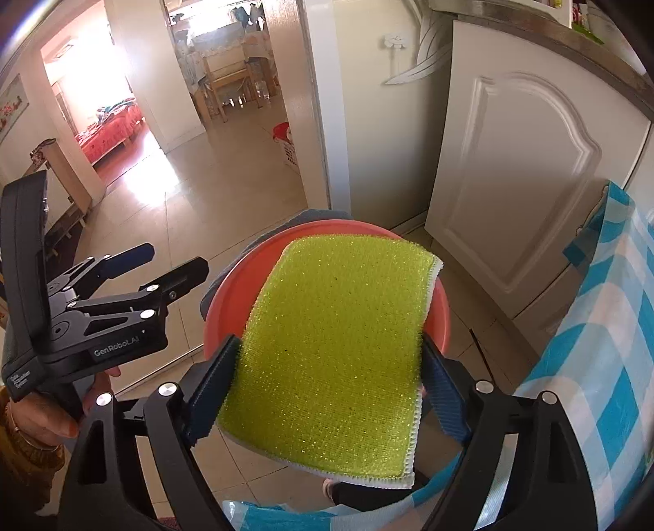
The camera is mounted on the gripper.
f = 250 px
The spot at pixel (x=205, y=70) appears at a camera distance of 1412 millimeters.
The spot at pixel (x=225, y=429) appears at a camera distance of 85 millimeters.
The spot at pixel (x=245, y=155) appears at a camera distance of 1408 millimeters.
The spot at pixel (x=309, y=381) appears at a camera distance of 91 millimeters.
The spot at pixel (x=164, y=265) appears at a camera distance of 973 millimeters.
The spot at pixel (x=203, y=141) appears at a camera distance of 1714 millimeters.
